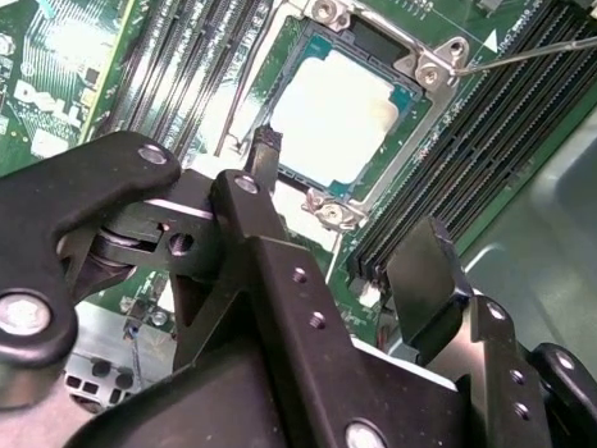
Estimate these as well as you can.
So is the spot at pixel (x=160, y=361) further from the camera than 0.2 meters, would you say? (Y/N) Y
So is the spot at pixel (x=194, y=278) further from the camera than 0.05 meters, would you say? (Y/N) Y
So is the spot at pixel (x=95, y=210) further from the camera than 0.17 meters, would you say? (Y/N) N
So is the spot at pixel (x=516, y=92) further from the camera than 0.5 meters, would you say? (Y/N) N
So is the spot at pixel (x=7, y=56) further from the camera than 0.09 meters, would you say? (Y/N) Y
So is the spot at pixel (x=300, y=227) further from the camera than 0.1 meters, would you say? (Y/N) Y
